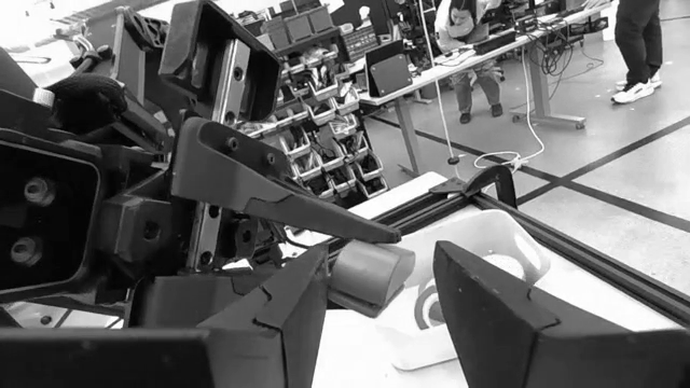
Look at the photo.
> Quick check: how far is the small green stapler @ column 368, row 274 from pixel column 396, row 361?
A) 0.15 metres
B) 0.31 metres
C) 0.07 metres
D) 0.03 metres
B
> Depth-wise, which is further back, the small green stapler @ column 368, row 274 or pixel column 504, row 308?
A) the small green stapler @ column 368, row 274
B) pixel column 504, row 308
A
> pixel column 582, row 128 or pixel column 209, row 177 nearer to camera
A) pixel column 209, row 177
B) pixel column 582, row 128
A
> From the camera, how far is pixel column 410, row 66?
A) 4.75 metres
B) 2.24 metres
B
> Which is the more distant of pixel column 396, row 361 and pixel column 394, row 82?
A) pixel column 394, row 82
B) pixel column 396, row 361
A
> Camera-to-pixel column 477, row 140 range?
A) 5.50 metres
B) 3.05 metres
B
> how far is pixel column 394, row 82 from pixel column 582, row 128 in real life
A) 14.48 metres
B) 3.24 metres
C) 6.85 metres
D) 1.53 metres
D
